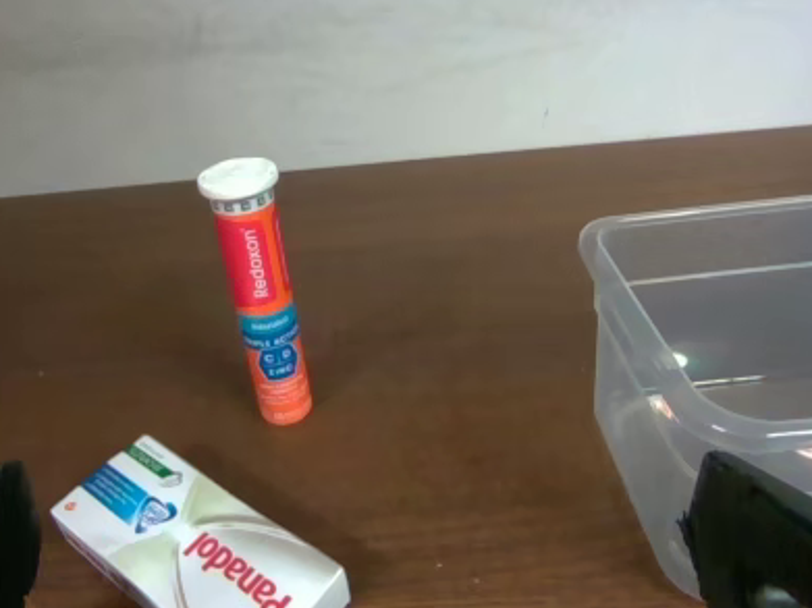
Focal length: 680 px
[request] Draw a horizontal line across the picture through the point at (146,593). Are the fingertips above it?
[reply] Yes.
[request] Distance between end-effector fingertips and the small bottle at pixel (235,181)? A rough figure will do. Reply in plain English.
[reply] From the fingertips, the distance to the small bottle comes to 20 centimeters.
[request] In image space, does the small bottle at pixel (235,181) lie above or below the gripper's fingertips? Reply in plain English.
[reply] The small bottle at pixel (235,181) appears above the gripper's fingertips in the picture.
